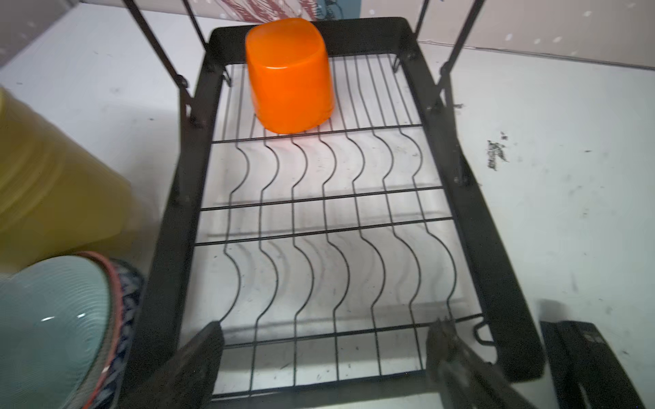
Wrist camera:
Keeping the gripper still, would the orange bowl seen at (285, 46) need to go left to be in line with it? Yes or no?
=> no
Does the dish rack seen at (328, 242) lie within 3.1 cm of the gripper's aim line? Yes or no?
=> no
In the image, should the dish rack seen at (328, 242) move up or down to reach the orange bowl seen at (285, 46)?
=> up
